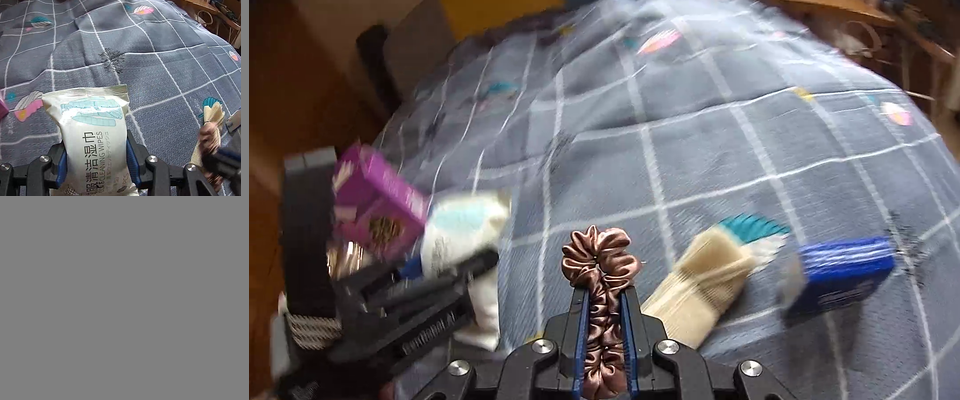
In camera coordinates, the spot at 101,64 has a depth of 0.230 meters.
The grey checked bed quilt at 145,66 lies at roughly 0.245 meters from the camera.
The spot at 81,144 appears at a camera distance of 0.095 meters.
